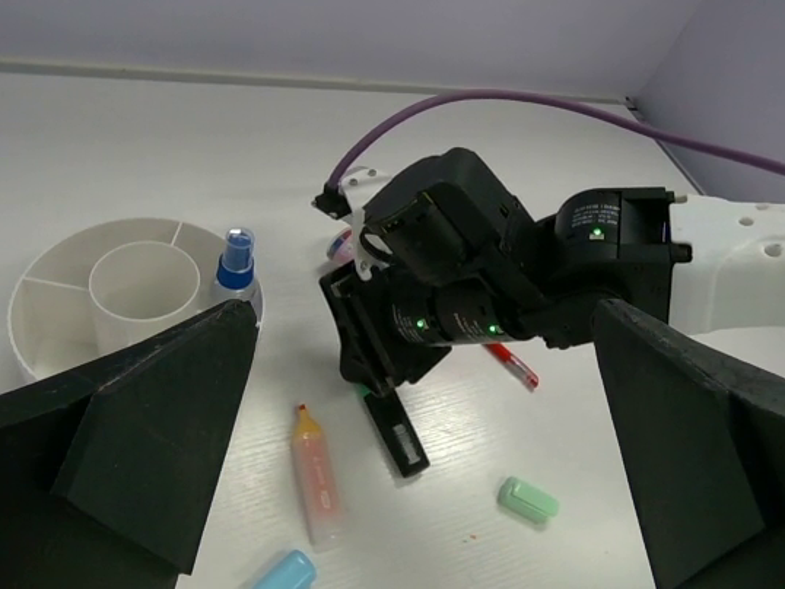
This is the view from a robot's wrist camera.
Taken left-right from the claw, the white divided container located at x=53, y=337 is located 0.262m to the left.
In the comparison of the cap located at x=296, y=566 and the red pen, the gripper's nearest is the cap.
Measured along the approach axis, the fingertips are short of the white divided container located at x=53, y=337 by 0.115m.
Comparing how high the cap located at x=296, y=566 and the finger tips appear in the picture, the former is lower.
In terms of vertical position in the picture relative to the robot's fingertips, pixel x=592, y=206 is further up.
